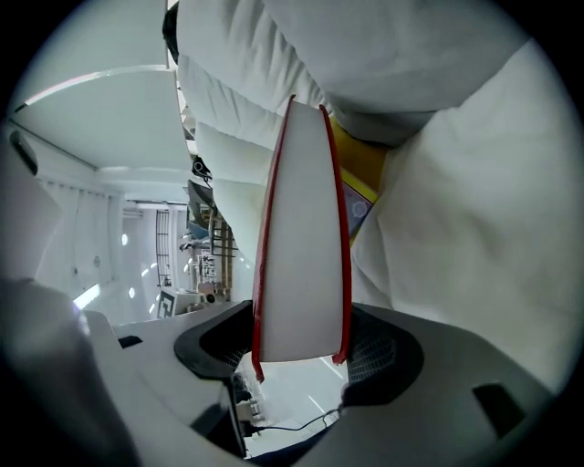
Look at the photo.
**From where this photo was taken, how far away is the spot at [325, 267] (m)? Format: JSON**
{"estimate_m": 0.074}

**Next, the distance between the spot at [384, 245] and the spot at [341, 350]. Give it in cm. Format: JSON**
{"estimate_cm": 11.1}

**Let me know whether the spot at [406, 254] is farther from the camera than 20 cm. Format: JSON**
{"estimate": false}

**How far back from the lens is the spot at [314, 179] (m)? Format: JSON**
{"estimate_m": 0.083}

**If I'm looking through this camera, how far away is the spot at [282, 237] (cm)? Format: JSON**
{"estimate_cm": 7.5}

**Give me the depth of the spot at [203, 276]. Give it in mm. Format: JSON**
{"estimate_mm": 3024}

